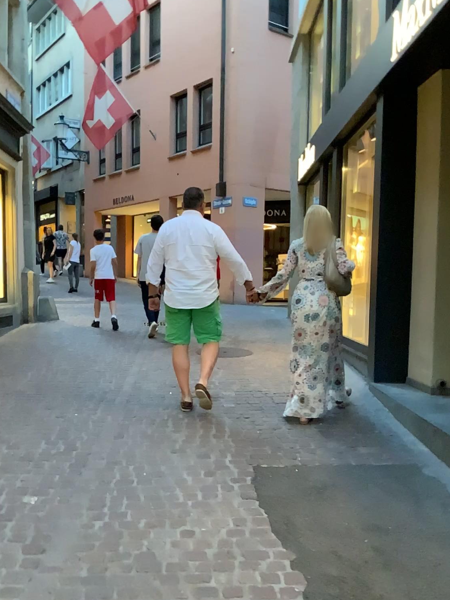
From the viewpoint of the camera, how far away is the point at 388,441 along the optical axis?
4404mm

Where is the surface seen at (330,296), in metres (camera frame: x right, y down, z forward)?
(0.80, -0.03, 4.89)

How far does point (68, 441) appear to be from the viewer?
4239mm

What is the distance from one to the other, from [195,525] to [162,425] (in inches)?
66.7

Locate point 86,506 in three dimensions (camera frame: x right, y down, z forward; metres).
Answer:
(-0.70, 1.04, 3.17)

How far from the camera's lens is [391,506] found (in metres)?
3.26

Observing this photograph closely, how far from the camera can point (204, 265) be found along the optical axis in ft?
16.4

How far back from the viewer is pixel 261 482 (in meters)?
3.57

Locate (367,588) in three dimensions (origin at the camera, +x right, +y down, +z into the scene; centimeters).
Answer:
(55, 112, 247)

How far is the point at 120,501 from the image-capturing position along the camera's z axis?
3.26 meters

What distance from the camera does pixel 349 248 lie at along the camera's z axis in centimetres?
499

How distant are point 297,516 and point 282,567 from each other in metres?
0.53

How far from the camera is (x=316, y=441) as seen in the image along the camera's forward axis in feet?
14.3

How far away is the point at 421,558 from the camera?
8.95 ft
